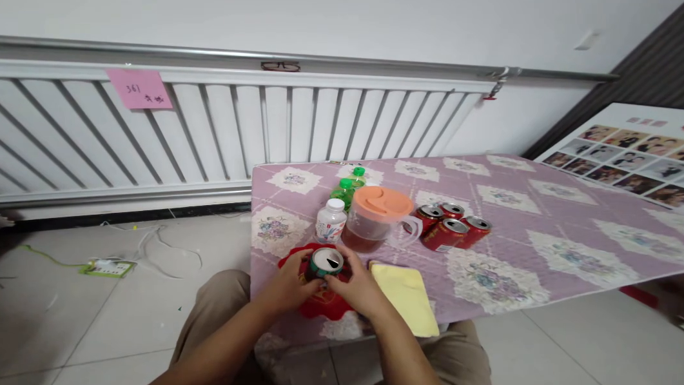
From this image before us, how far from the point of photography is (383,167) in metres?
1.02

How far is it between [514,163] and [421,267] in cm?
115.0

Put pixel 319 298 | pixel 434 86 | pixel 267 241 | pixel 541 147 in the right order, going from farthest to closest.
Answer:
pixel 541 147 → pixel 434 86 → pixel 267 241 → pixel 319 298

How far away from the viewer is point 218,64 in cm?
55.7

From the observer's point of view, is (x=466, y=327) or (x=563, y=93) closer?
(x=466, y=327)

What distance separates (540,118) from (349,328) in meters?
2.06

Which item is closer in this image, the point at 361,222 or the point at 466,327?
the point at 361,222

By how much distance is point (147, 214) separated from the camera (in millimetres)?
978

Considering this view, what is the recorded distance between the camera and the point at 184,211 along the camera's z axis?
3.524 ft

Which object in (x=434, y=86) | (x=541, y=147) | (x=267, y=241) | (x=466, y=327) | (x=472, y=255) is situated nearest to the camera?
(x=267, y=241)

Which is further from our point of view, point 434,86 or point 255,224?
point 434,86

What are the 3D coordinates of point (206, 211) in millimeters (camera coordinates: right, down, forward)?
(-825, 154, 1109)

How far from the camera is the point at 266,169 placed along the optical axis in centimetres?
84.7

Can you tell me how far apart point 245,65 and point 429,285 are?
0.97 meters

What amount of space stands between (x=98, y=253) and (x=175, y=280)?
1.387ft

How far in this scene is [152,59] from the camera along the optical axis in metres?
0.48

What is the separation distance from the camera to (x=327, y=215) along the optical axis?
18.84 inches

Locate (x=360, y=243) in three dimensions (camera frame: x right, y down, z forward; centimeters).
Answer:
(4.0, 16.4, 52.5)

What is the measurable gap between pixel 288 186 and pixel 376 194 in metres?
0.40

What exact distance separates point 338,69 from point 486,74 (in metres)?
0.72

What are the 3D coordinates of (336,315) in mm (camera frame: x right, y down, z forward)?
(-13, 287, 378)

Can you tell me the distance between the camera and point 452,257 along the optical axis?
0.60m

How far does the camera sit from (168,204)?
2.961 ft
